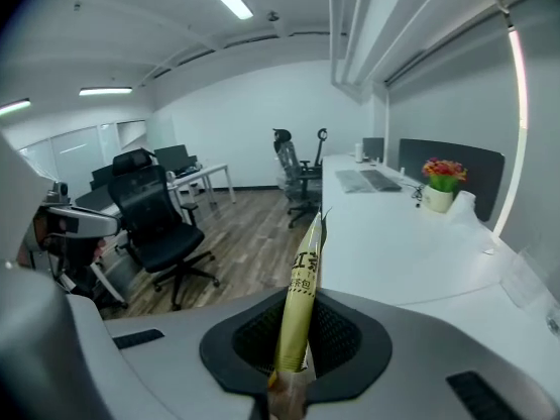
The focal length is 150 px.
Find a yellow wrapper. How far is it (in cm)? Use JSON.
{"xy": [294, 332], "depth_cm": 7.3}
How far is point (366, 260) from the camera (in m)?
0.311
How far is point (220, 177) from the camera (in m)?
3.377
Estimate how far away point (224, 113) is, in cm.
265.8
